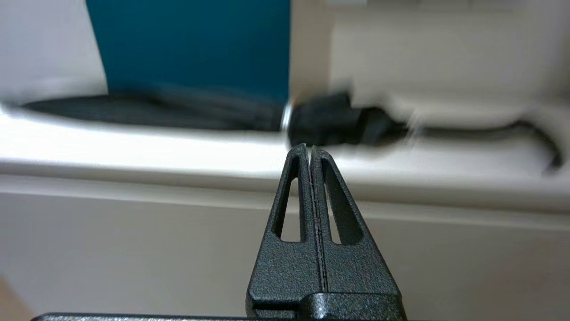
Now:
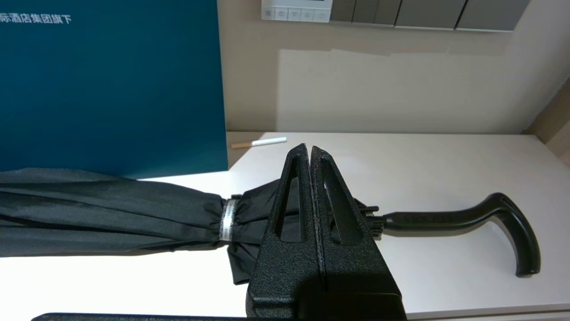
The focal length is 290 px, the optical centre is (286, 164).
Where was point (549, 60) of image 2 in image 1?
out of view
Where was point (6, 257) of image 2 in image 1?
[134, 138]
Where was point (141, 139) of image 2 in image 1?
[229, 75]
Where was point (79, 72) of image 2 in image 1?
[201, 17]
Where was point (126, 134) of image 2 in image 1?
[220, 69]
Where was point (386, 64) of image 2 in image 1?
[420, 38]
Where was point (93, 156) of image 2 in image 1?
[195, 87]
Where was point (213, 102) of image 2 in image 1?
[282, 44]
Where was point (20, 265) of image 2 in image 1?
[142, 141]
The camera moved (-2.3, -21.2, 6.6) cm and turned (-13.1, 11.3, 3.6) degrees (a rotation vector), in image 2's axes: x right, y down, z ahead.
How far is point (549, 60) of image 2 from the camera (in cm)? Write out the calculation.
In image 1: out of view, so can't triangulate
Depth ≈ 43.6 cm
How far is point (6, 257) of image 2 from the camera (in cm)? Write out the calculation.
In image 1: (134, 138)
Lens distortion: small
Corrected for the turn = (134, 138) rotated by (13.1, -11.3, -3.6) degrees = (37, 73)
Shift in y = 73 − 257 = -184 px
Pixels from centre = 73 − 164 = -91 px
Depth = (focal length × move down − pixels from centre × move ahead) / shift = (290 × (-21.2) − (-91) × 6.6) / (-184) = (-6148 − (-600.6)) / (-184) = -5547.4 / (-184) = 30.1 cm
